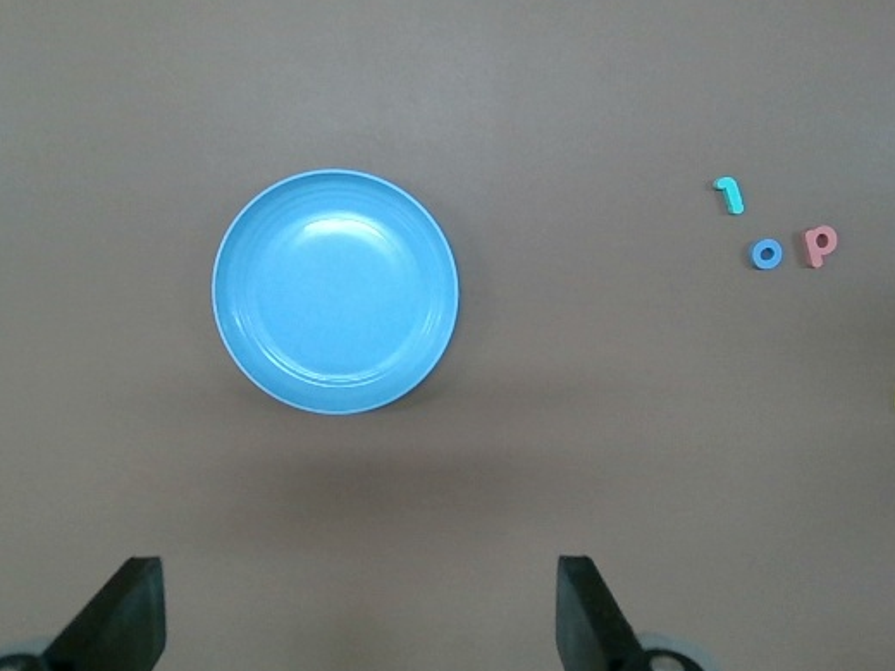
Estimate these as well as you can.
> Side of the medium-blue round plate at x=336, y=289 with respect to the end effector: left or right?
My answer: left.
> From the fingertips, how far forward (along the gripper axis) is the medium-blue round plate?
15.5in.
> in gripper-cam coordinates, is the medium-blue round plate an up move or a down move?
Up in the wrist-cam view.
